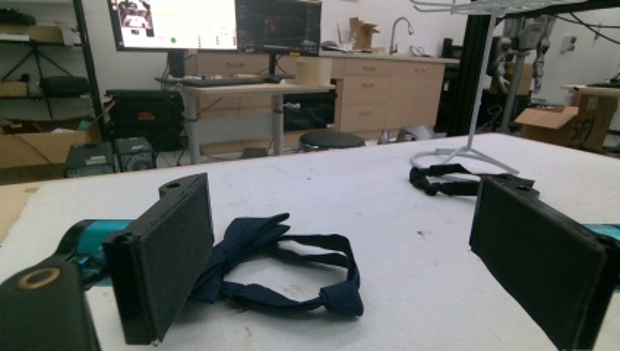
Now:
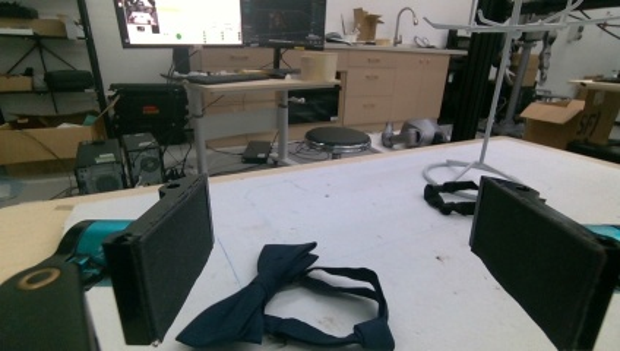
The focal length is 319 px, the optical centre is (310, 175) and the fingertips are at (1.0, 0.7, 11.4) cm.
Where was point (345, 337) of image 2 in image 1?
[309, 300]
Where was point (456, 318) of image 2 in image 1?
[435, 286]
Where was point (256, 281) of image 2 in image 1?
[218, 246]
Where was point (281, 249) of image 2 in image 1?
[251, 221]
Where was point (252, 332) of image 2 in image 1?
[206, 291]
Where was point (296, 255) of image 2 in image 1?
[264, 224]
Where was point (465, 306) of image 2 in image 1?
[445, 276]
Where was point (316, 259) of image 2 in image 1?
[287, 230]
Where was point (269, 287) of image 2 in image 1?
[232, 253]
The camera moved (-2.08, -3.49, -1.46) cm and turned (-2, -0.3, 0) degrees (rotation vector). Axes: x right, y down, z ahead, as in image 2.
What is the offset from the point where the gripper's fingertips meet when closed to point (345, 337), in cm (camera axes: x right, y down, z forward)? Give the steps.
Same point in image 1: (309, 300)
Lens distortion: small
Without the rotation = (309, 300) rotated by (2, 0.3, 0) degrees = (311, 287)
Shift in y = 287 - 337 = -50 px
Pixels from centre = 287 - 175 = 112 px
Depth = (focal length * move down - pixels from centre * move ahead) / shift = (319 * (-3.49) - 112 * (-1.46)) / (-50) = (-1113.31 - (-163.52)) / (-50) = -949.79 / (-50) = 19.0 cm
Right of the camera = (x - centre x) * depth / focal length = (345 - 310) * 19.0 / 319 = 2.1 cm
Down from the camera = (y - centre y) * depth / focal length = (337 - 175) * 19.0 / 319 = 9.6 cm
Offset = (right, down, depth) - fingertips = (2.1, 9.6, 19.0) - (1.0, 0.7, 11.4) = (1.1, 8.9, 7.6) cm
Between the fingers? no
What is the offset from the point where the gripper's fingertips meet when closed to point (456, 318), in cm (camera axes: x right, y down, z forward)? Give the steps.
Same point in image 1: (435, 286)
Lens distortion: small
Without the rotation = (435, 286) rotated by (2, 0.3, 0) degrees = (435, 274)
Shift in y = 274 - 318 = -44 px
Pixels from centre = 274 - 175 = 99 px
Depth = (focal length * move down - pixels from centre * move ahead) / shift = (319 * (-3.49) - 99 * (-1.46)) / (-44) = (-1113.31 - (-144.54)) / (-44) = -968.77 / (-44) = 22.0 cm
Right of the camera ~ 10.2 cm
Down from the camera ~ 9.9 cm
Offset = (right, down, depth) - fingertips = (10.2, 9.9, 22.0) - (1.0, 0.7, 11.4) = (9.2, 9.2, 10.6) cm
Between the fingers? no
